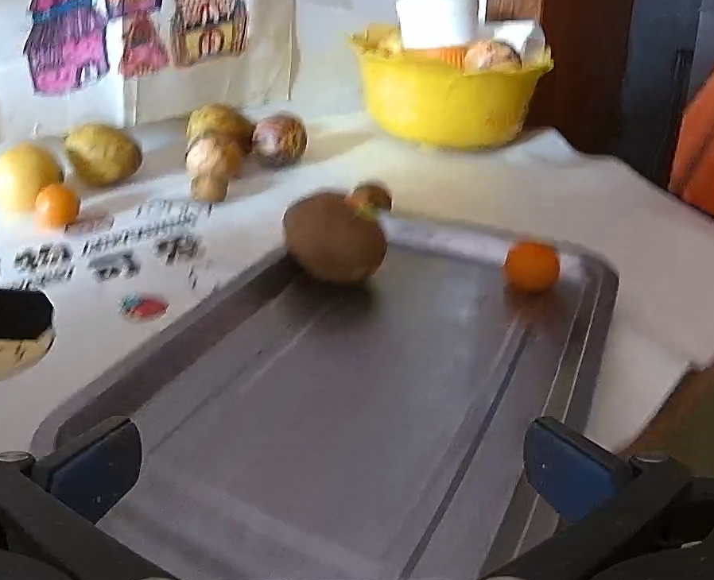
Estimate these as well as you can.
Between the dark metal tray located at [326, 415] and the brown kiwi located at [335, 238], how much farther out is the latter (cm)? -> Along the optical axis, the brown kiwi located at [335, 238] lies beyond the dark metal tray located at [326, 415] by 7.2 cm.
